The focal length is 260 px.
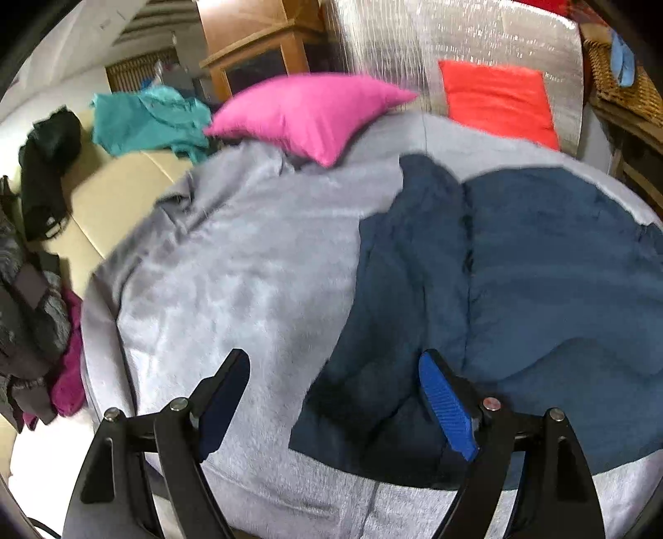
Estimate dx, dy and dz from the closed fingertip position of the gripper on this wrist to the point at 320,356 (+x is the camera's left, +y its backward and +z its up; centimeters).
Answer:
(0.8, -5.2, -1.9)

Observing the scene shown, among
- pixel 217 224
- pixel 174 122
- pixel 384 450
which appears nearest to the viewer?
pixel 384 450

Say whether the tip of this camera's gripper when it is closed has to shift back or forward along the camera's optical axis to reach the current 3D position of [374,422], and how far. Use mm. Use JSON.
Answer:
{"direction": "back", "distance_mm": 28}

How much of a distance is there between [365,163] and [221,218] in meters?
0.274

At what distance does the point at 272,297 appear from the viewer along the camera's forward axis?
0.234 m

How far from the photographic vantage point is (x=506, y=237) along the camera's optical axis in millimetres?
145

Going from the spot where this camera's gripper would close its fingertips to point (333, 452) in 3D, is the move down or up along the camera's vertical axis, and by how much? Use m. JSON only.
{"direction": "down", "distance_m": 0.043}

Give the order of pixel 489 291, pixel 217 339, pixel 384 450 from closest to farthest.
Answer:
pixel 384 450 < pixel 489 291 < pixel 217 339

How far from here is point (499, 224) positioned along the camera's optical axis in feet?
0.519

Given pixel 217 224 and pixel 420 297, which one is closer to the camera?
pixel 420 297

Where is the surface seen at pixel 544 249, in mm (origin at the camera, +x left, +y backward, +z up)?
(-143, -125, 23)

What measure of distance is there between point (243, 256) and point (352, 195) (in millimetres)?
175

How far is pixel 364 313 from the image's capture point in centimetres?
13.1

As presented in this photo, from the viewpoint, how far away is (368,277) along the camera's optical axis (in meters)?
0.147

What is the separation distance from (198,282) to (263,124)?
1.077 feet

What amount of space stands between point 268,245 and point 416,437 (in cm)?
26.0

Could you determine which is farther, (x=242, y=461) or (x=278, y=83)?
(x=278, y=83)

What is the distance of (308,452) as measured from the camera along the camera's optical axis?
106mm

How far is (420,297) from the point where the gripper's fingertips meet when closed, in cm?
5.6

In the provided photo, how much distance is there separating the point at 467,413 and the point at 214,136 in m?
0.701

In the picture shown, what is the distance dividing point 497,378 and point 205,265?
334 millimetres

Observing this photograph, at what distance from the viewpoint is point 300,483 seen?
12.5 cm

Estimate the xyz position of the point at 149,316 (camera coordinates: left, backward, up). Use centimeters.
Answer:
(23.2, -26.3, -4.1)

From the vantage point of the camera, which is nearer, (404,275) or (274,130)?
(404,275)

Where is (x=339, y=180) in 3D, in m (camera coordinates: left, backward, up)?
(-0.014, -0.391, 0.169)

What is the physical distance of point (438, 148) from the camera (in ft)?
1.454

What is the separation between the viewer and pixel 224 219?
408 mm
